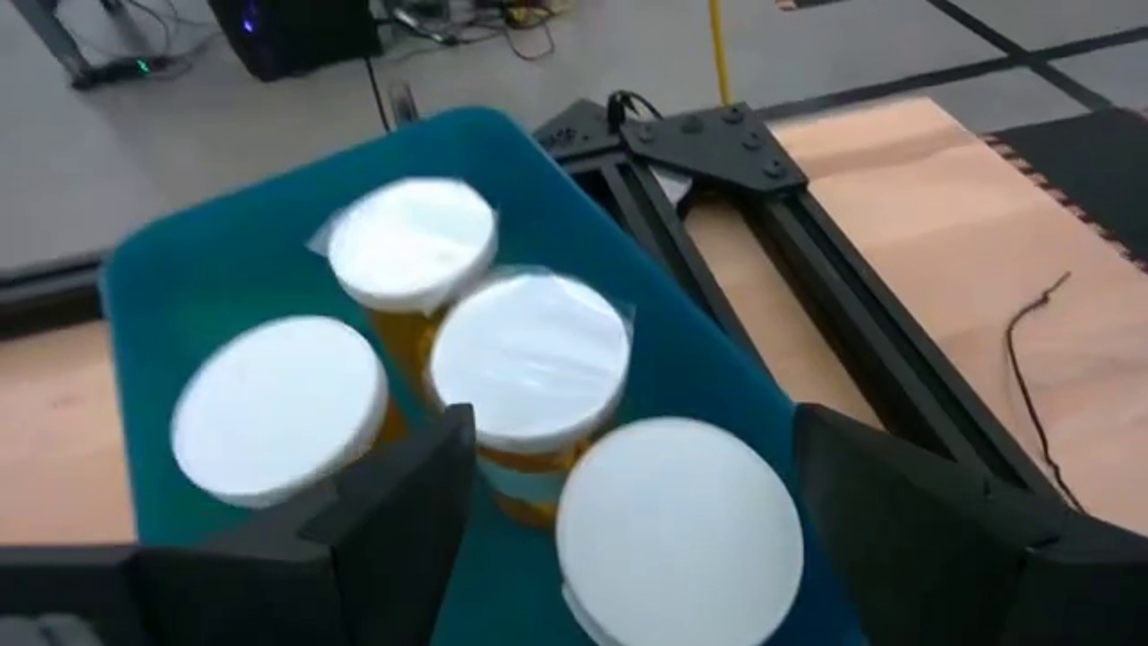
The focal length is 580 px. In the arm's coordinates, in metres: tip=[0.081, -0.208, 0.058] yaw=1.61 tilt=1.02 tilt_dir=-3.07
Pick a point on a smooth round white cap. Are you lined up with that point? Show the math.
Smooth round white cap: at (678, 523)
Where the gripper would land, going straight down: (631, 437)
Gap right in the picture ≈ 0.007 m
Gap up in the picture ≈ -0.016 m
Picture right, in the arm's axes = (cos(yaw), sin(yaw)) = (cos(1.61), sin(1.61)) = (-0.039, 0.999)
Picture up, in the arm's axes = (-sin(yaw), cos(yaw)) = (-0.999, -0.039)
Move = gap right × picture right + gap up × picture up = 0.007 × (-0.039, 0.999) + (-0.016) × (-0.999, -0.039) = (0.016, 0.008) m
Goal = tip + move = (0.081, -0.208) + (0.016, 0.008) = (0.097, -0.200) m
Distance to move = √(0.016² + 0.008²) = 0.018 m
Lined up (within 0.02 m)? 0.018 < 0.02, so yes
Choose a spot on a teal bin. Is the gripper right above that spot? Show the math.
Teal bin: at (217, 270)
Where the gripper would land, going straight down: (631, 437)
Gap right in the picture ≈ -0.132 m
Gap up in the picture ≈ 0.079 m
Picture right, in the arm's axes = (cos(yaw), sin(yaw)) = (cos(1.61), sin(1.61)) = (-0.039, 0.999)
Picture up, in the arm's axes = (-sin(yaw), cos(yaw)) = (-0.999, -0.039)
Move = gap right × picture right + gap up × picture up = -0.132 × (-0.039, 0.999) + 0.079 × (-0.999, -0.039) = (-0.074, -0.135) m
Goal = tip + move = (0.081, -0.208) + (-0.074, -0.135) = (0.007, -0.343) m
Distance to move = √((-0.074)² + (-0.135)²) = 0.154 m
Lined up (within 0.02 m)? 0.154 ≥ 0.02, so no
